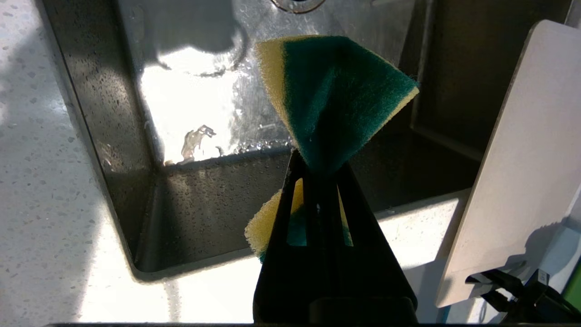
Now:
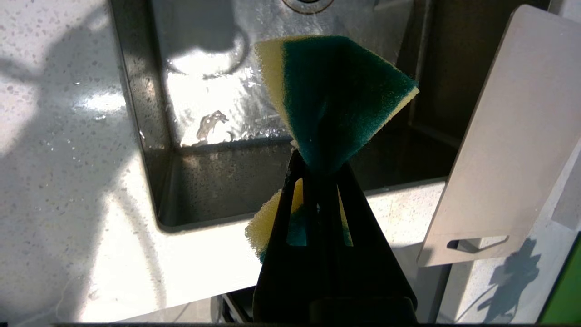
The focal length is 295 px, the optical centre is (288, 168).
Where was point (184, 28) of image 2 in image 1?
[160, 35]
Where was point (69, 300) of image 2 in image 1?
out of view
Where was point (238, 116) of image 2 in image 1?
[228, 128]
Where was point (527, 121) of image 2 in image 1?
[546, 130]
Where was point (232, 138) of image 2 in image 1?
[221, 153]
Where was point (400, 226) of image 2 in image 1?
[407, 248]
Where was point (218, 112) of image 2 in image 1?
[203, 127]
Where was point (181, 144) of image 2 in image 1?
[164, 162]
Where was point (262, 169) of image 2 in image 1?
[254, 190]
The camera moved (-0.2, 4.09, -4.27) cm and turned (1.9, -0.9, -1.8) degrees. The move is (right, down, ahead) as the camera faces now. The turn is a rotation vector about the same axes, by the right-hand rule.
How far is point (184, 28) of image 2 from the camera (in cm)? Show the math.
Same point in image 1: (160, 35)
Lens distortion: small
Without the rotation = (160, 35) rotated by (-1.9, 0.9, 1.8) degrees = (171, 44)
Shift in y = 44 - 28 = 16 px
Pixels from centre = 44 - 168 = -124 px
Depth = (focal length * move down - pixels from centre * move ahead) / shift = (295 * 4.09 - (-124) * (-4.27)) / 16 = (1206.55 - 529.48) / 16 = 677.07 / 16 = 42.3 cm
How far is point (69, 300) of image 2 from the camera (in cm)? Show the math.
Same point in image 1: out of view, so can't triangulate
Estimated depth ≈ 30.0 cm
